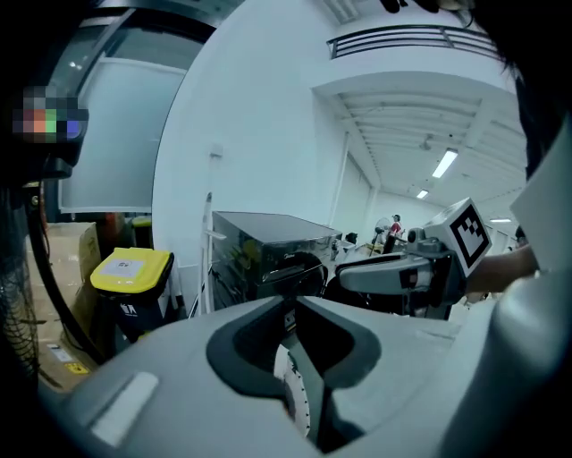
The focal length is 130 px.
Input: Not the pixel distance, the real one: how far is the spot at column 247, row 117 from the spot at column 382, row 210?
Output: 566 centimetres
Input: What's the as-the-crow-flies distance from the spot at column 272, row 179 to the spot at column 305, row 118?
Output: 82 centimetres
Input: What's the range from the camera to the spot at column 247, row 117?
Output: 82 centimetres
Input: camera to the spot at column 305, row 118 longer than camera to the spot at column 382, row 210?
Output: no
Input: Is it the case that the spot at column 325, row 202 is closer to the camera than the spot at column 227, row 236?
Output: no
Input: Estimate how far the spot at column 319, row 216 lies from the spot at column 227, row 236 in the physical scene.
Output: 166 centimetres
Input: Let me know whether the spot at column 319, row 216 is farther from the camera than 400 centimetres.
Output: no
